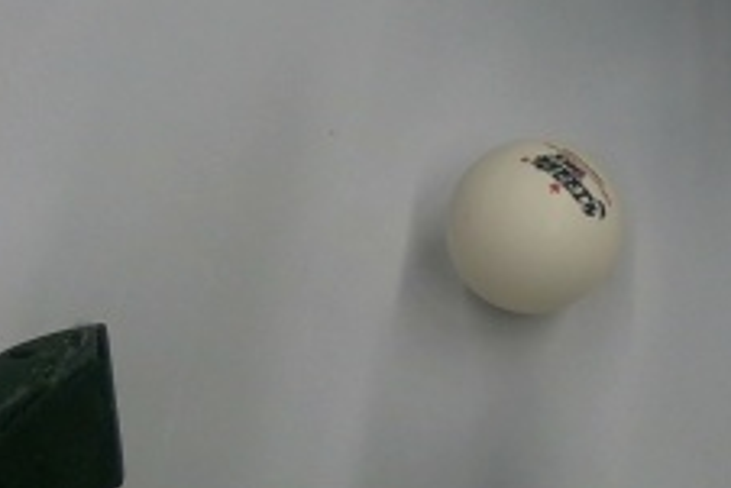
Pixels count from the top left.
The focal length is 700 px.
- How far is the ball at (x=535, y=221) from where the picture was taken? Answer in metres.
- 0.147 m
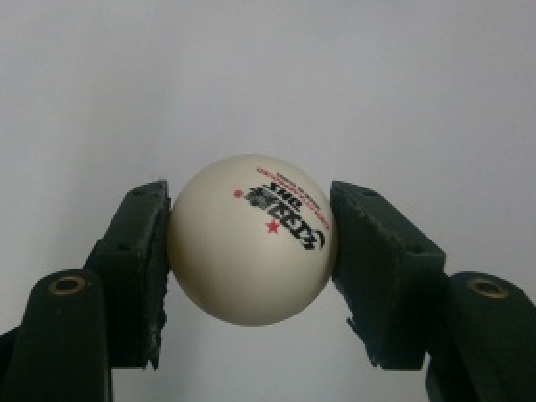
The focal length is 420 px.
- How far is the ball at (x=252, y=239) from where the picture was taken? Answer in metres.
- 0.072 m
